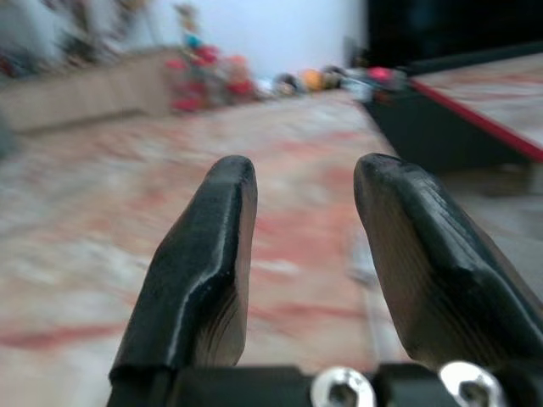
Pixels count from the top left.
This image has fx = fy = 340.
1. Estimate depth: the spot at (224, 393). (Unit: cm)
5.4 cm, roughly.
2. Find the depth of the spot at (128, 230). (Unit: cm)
39.8 cm or so.
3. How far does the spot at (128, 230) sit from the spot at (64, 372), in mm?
Just about 190 mm.
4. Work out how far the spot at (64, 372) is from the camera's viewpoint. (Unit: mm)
About 228 mm from the camera.
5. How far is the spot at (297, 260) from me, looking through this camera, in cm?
28.6 cm.
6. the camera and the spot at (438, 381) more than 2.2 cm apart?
Yes.
